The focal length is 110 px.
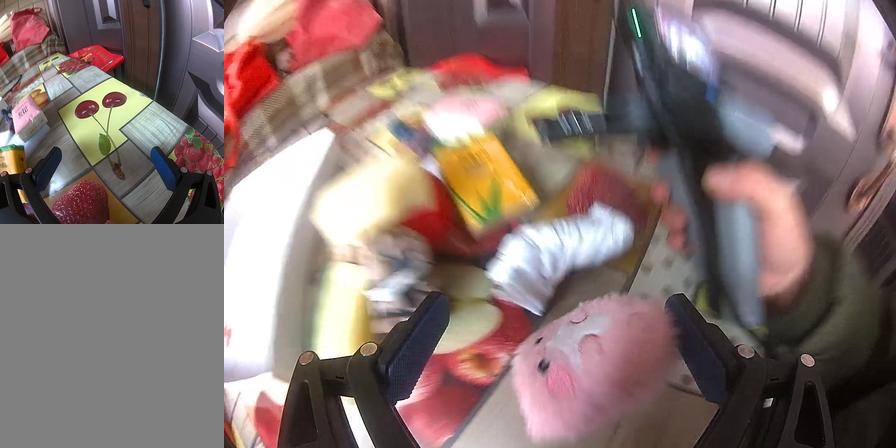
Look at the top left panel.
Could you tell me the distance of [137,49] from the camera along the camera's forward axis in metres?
0.257

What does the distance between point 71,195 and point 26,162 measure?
0.090 meters

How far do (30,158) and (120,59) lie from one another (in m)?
0.526

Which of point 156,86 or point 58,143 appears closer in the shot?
point 58,143

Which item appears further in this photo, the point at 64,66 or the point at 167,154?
the point at 64,66

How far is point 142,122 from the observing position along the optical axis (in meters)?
0.133

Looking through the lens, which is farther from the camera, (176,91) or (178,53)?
(176,91)

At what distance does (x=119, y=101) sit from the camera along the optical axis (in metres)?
0.161

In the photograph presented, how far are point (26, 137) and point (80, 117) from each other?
87 millimetres

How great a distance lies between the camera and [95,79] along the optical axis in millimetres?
209

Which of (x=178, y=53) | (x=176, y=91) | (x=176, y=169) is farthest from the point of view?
(x=176, y=91)

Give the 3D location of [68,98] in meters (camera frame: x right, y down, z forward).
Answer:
(-0.081, -0.027, 0.186)

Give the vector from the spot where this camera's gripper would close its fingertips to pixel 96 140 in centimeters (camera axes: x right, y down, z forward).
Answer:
(-1.3, -0.7, -0.2)

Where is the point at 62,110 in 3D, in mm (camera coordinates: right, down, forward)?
(-84, -3, 167)

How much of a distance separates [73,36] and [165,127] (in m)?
0.728

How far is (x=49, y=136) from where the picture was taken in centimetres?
13.6

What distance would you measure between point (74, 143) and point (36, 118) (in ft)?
0.194

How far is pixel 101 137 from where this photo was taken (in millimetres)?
128

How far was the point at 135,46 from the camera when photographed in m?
0.257

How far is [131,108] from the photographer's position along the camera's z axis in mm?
150

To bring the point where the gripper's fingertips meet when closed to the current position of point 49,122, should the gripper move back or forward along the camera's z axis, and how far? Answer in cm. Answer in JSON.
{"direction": "forward", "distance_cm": 2.6}

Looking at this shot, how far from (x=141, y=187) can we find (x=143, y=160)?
0.101 ft

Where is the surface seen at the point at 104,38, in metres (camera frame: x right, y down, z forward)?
(-0.038, -0.435, 0.517)

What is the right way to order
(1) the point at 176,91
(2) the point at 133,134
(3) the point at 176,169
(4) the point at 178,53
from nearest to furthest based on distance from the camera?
(3) the point at 176,169, (2) the point at 133,134, (4) the point at 178,53, (1) the point at 176,91

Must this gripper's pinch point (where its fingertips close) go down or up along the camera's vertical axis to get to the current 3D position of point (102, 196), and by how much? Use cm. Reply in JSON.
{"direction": "down", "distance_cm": 4.2}

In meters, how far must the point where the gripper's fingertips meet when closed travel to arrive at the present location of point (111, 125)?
0.026

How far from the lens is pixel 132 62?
304 millimetres
